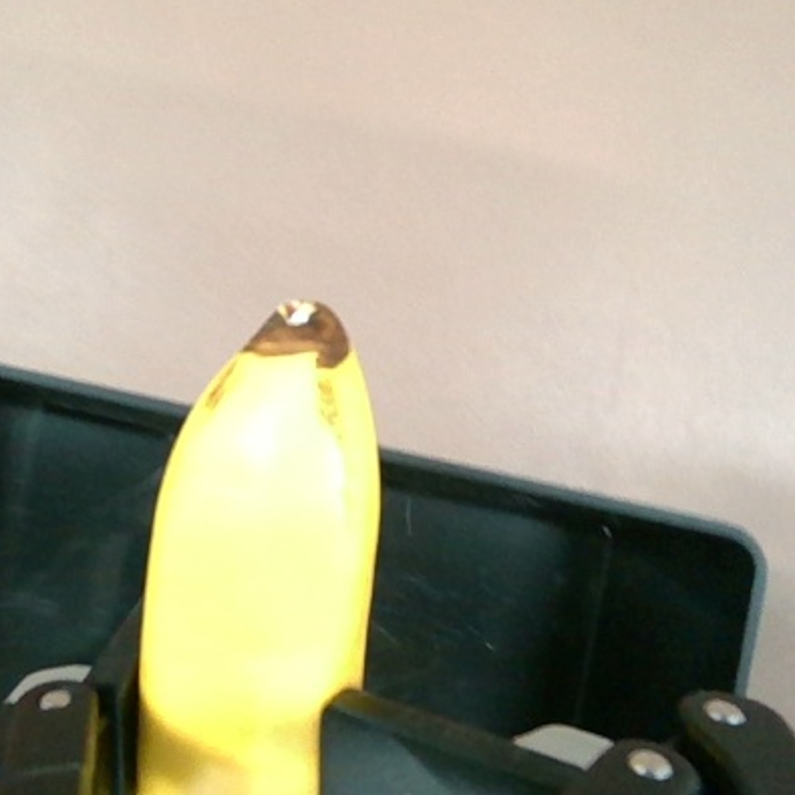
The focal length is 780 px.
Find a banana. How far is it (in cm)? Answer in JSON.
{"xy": [258, 562], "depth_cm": 11.0}
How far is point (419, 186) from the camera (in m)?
0.348
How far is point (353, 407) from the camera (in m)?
0.116
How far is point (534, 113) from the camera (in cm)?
34.9
